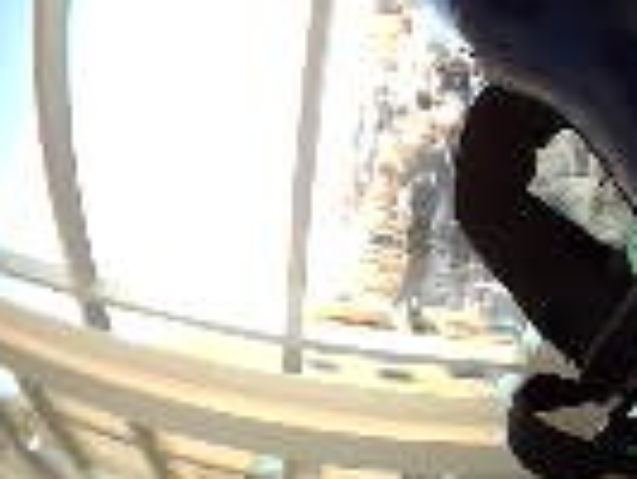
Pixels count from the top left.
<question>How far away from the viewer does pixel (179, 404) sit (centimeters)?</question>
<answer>133.3 centimeters</answer>
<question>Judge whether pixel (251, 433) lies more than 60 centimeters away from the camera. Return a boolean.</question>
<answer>True</answer>
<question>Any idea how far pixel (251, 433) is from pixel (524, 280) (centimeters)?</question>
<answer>116.7 centimeters</answer>
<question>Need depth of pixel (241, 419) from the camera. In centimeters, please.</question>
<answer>130.9 centimeters</answer>
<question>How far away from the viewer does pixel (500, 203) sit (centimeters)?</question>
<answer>64.7 centimeters</answer>
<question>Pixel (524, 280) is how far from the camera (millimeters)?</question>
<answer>612 millimeters</answer>
